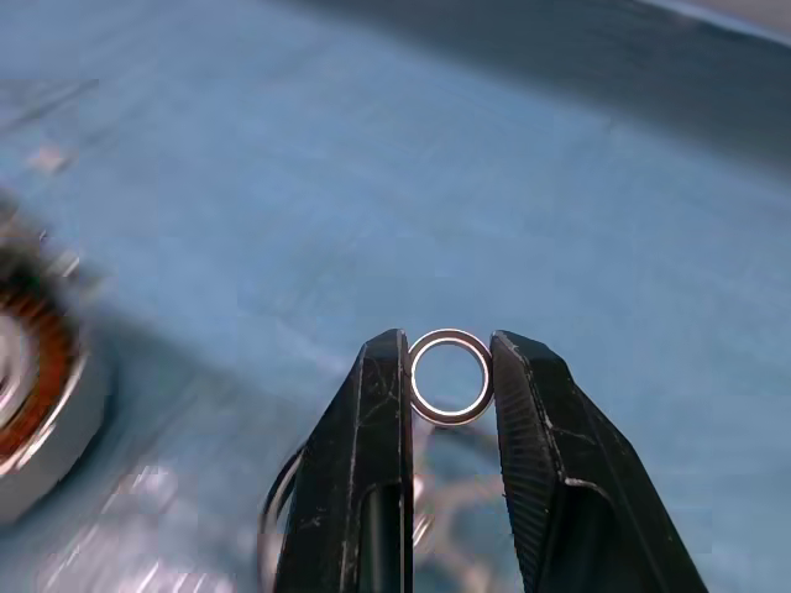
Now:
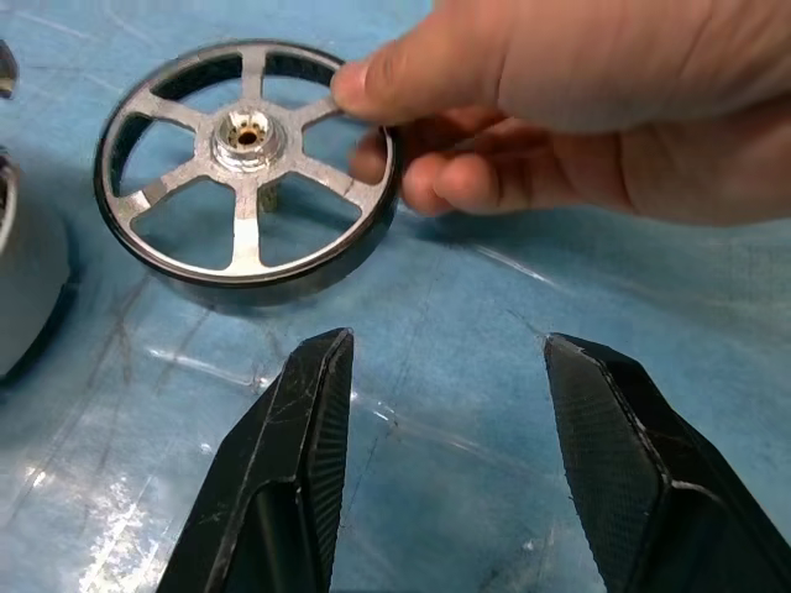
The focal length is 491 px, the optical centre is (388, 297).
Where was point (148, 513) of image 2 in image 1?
out of view
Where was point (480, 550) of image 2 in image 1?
out of view
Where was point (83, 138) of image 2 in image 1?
[129, 317]
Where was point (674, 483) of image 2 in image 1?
on the gripper
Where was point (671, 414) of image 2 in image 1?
on the gripper
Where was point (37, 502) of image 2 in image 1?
out of view
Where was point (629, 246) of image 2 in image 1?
hidden
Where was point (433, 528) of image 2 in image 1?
out of view
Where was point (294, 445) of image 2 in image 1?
on the gripper
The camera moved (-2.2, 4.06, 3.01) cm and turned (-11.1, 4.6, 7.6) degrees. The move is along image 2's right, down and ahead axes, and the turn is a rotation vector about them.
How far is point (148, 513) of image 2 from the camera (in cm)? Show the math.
Same point in image 1: out of view, so can't triangulate
Estimated depth ≈ 12.0 cm
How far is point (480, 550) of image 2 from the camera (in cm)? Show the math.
Same point in image 1: out of view, so can't triangulate
Estimated depth ≈ 12.2 cm
